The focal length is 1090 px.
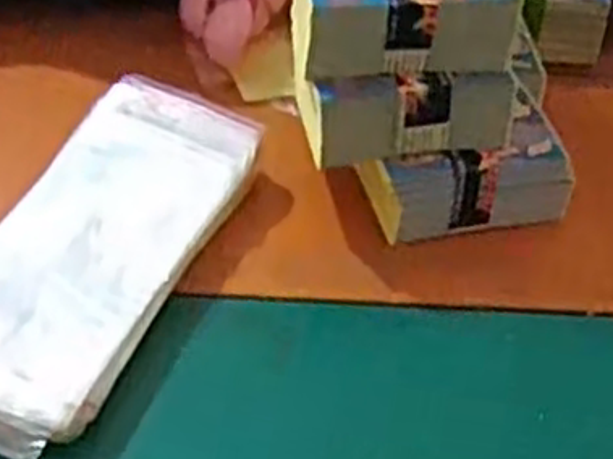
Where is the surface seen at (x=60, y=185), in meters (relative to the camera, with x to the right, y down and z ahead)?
(-0.110, -0.020, 0.494)

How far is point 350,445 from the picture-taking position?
440 millimetres

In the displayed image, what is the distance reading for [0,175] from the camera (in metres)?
0.544

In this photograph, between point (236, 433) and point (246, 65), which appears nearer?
point (236, 433)

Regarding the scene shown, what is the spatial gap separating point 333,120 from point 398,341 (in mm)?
102

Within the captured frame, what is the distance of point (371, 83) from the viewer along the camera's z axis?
48.3 cm

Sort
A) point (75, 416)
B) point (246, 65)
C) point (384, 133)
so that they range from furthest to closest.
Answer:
point (246, 65)
point (384, 133)
point (75, 416)

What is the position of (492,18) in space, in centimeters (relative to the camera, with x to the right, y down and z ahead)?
(8.1, -9.2, 47.5)

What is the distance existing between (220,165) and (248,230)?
33 millimetres

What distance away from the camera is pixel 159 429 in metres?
0.436

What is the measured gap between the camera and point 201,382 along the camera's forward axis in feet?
1.486

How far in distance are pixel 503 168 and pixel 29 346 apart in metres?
0.231

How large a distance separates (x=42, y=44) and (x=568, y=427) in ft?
1.144

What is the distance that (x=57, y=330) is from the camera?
440 mm

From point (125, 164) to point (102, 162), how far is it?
0.034 feet

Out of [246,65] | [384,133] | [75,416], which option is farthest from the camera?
[246,65]

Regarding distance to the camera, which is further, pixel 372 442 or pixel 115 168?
pixel 115 168

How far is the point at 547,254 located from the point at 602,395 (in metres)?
0.079

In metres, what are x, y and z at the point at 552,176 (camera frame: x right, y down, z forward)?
(0.118, -0.025, 0.520)

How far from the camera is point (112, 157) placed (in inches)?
19.89

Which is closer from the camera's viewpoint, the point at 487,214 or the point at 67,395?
the point at 67,395

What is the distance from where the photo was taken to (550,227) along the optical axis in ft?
1.740

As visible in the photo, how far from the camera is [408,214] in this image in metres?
0.513
